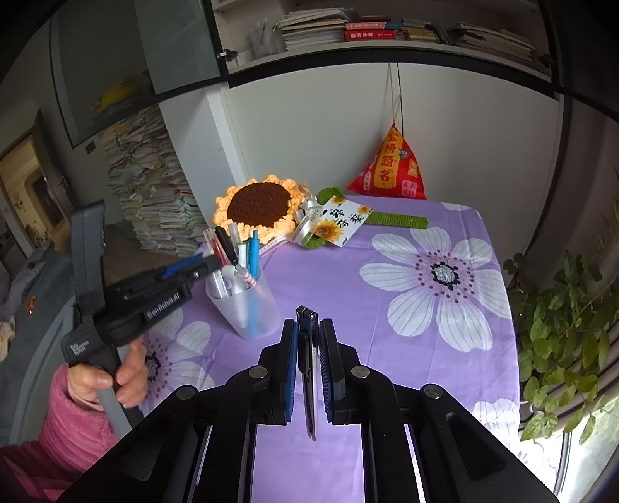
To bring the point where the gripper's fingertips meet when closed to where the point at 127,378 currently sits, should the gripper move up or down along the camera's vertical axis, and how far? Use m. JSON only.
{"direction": "down", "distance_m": 0.059}

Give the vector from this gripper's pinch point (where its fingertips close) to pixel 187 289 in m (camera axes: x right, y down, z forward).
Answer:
(-0.098, -0.016, 0.045)

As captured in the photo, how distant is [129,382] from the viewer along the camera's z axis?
0.478ft

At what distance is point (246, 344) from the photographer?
30.1 cm

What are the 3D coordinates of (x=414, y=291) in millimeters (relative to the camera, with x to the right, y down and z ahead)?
(153, 39, 315)

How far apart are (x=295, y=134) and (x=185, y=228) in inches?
33.42

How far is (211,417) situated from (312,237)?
36.0 centimetres

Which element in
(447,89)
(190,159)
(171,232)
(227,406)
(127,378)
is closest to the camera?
(227,406)

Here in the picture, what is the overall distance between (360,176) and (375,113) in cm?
19.1

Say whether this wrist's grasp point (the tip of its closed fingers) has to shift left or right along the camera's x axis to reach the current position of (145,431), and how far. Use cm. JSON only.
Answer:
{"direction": "left", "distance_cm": 4.9}

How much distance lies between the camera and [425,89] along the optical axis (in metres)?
0.43

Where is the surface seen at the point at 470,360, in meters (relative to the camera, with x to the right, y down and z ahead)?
(0.199, 0.116, 0.224)

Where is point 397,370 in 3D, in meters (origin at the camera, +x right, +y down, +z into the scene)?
(0.103, 0.123, 0.242)

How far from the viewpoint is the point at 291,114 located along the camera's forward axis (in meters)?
0.60

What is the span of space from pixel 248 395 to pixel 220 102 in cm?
80.8

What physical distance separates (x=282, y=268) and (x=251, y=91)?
0.57m

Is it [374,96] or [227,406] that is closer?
[227,406]

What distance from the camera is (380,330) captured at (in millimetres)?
286

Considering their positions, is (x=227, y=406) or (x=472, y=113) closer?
(x=227, y=406)

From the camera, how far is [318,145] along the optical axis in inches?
25.64

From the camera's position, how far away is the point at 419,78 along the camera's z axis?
41.7 cm

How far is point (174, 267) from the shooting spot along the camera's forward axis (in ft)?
0.72

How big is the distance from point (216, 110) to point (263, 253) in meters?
0.54

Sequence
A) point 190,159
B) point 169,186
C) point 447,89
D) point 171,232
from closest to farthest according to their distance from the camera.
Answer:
point 447,89
point 190,159
point 169,186
point 171,232

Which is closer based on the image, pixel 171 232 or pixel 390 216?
pixel 390 216

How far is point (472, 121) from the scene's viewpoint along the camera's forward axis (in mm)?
440

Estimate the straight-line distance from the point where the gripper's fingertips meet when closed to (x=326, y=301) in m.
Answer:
0.20
